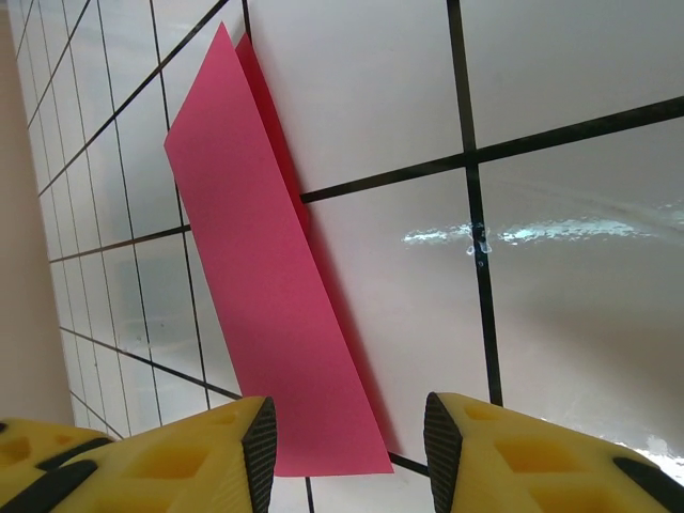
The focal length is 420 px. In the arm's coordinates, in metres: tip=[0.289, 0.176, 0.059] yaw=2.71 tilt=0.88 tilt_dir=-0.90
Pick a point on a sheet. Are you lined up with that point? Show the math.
Sheet: pixel (268, 278)
Where the gripper would land, going straight down: (470, 361)
Offset right in the image ≈ -0.101 m
Offset up in the image ≈ 0.015 m
Image right, in the arm's axes = (cos(yaw), sin(yaw)) = (cos(2.71), sin(2.71)) = (-0.908, 0.418)
Image up, in the arm's axes = (-sin(yaw), cos(yaw)) = (-0.418, -0.908)
Move = offset right × image right + offset up × image up = -0.101 × (-0.908, 0.418) + 0.015 × (-0.418, -0.908) = (0.085, -0.056) m
Goal = tip + move = (0.289, 0.176) + (0.085, -0.056) = (0.374, 0.120) m
Distance to move = √(0.085² + (-0.056)²) = 0.102 m
Lined up (within 0.02 m)? 0.102 ≥ 0.02, so no
